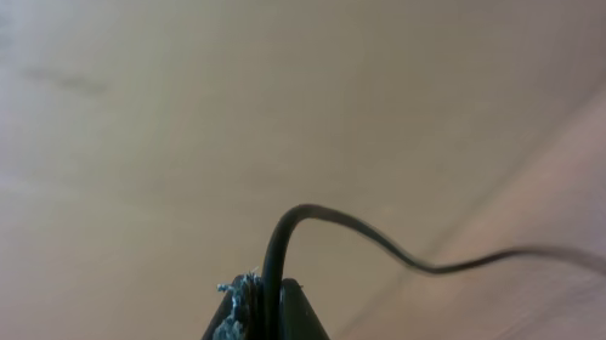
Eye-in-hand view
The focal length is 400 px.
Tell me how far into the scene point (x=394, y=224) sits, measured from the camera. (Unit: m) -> Roughly 0.59m from the viewpoint.
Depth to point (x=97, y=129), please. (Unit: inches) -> Its depth is about 18in.
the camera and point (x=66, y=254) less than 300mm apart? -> no
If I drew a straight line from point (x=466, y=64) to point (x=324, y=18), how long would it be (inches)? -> Just about 6in.
